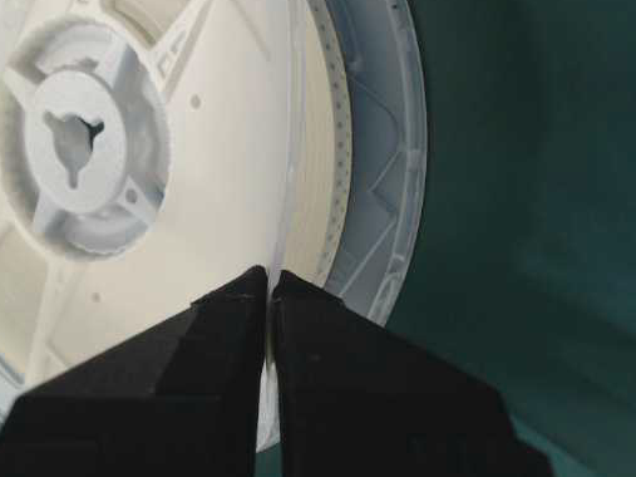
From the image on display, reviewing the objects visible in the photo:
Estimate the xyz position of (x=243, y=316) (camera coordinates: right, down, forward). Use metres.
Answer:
(-0.011, 0.012, 0.119)

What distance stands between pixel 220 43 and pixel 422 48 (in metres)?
0.044

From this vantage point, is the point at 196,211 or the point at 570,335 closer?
the point at 570,335

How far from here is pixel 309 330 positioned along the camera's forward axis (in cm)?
11.2

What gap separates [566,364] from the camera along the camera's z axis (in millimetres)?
157

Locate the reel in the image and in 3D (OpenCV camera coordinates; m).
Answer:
(137, 165), at (-0.044, -0.018, 0.198)

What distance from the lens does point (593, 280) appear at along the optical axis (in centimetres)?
15.2

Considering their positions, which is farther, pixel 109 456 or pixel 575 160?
pixel 575 160

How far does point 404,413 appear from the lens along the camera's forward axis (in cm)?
8.1

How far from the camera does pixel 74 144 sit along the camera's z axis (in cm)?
20.8

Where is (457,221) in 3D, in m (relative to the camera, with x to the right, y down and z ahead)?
(0.028, -0.003, 0.164)

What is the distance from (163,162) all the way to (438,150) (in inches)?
2.70

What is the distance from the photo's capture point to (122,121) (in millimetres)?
194

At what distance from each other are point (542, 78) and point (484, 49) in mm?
12

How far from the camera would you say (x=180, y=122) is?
186 millimetres

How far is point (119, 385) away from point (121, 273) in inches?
4.65

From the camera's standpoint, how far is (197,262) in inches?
7.43

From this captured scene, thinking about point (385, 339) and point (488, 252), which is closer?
point (385, 339)
